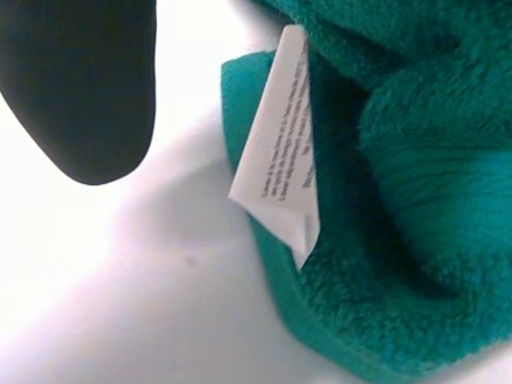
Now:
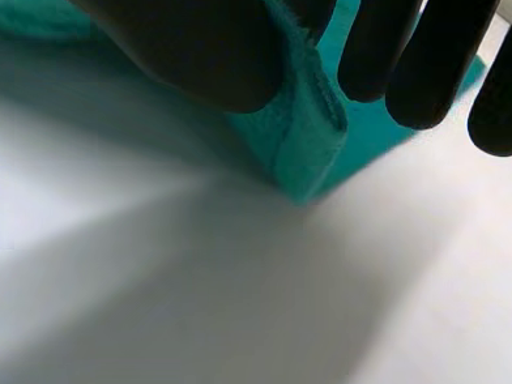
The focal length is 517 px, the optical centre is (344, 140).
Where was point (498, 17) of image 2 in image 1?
out of view
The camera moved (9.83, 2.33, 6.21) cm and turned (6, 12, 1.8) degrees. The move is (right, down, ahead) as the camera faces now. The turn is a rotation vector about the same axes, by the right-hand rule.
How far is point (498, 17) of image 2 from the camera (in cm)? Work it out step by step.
In image 1: out of view, so can't triangulate
Depth ≈ 65.1 cm
